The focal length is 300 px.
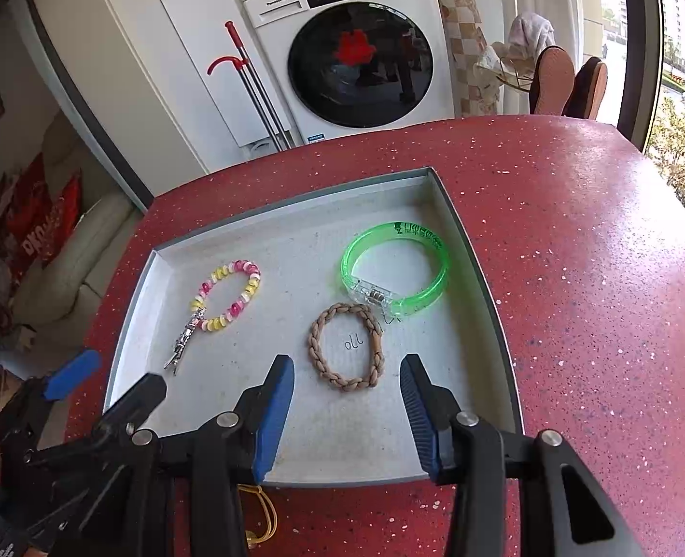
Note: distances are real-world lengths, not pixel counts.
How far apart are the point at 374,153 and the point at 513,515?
35.1 centimetres

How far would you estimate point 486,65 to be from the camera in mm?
590

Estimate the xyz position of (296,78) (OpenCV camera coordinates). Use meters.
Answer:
(-0.161, -0.704, 0.862)

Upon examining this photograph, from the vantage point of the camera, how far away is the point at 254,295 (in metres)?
0.234

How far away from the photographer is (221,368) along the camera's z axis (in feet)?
0.664

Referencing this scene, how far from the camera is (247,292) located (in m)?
0.229

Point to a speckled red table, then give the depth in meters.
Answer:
(595,273), 0.164 meters

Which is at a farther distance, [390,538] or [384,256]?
[384,256]

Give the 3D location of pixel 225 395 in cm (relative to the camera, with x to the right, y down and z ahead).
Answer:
(-8.4, 8.3, 18.8)

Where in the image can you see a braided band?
[346, 348]

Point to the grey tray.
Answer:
(136, 307)

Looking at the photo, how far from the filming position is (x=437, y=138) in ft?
1.006

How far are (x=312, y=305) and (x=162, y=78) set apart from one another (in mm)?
908

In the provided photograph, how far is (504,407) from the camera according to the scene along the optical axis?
122 mm

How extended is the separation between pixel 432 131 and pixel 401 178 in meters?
0.146

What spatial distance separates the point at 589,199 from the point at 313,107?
100.6 cm

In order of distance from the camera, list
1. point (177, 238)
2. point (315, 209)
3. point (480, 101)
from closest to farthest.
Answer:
point (315, 209), point (177, 238), point (480, 101)

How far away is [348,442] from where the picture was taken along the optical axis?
0.151m

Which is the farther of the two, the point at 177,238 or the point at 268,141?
the point at 268,141

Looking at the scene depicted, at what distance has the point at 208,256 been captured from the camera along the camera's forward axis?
28.0 cm
